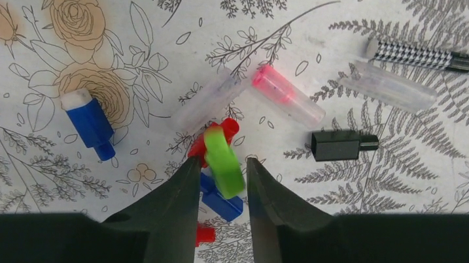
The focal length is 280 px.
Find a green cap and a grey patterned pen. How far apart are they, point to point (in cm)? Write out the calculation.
Green cap: pixel (220, 157), depth ≈ 13.2 cm
Grey patterned pen: pixel (392, 51), depth ≈ 13.1 cm
Gap in the image plane ≈ 9.5 cm
Depth gap = 13.2 - 13.1 = 0.1 cm
Total distance = √(gap in the image plane² + depth gap²) = √(9.5² + 0.1²) = 9.5 cm
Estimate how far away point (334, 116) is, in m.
0.150
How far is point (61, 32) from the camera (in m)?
0.135
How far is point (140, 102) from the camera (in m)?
0.150
